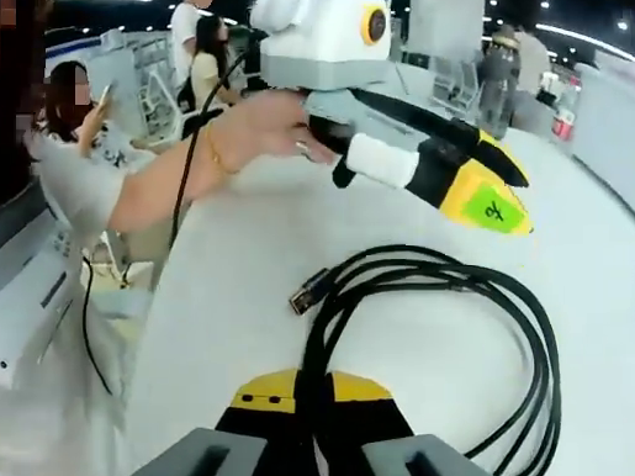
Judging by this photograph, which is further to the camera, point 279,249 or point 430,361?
point 279,249

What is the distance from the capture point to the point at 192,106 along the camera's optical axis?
141.7 centimetres

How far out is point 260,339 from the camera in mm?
136

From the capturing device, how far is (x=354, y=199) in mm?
239

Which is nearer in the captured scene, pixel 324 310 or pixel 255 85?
pixel 324 310

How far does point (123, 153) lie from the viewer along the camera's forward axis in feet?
2.457

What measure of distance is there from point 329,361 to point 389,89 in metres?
0.177

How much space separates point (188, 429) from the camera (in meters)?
0.093

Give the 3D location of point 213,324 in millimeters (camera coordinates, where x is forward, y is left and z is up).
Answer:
(142, 63, -52)

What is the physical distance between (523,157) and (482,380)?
17.93 inches

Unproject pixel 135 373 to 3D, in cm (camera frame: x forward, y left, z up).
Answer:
(11.3, 11.1, -8.0)

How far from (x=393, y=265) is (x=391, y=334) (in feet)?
0.176

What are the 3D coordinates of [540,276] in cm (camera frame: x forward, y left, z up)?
(15.8, -18.8, -3.1)

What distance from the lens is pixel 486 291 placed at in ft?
0.487

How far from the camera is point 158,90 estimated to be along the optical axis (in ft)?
8.954

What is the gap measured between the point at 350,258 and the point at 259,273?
0.064 meters

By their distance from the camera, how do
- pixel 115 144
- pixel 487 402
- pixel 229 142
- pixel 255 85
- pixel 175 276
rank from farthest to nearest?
pixel 255 85, pixel 115 144, pixel 229 142, pixel 175 276, pixel 487 402

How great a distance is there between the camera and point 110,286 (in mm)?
739

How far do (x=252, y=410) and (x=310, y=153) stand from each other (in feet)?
0.575

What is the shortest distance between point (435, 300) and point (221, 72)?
169.0 centimetres

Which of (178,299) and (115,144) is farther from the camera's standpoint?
(115,144)

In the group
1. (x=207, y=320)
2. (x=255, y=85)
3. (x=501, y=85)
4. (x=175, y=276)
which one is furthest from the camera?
(x=255, y=85)

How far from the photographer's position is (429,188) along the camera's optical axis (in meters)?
0.119
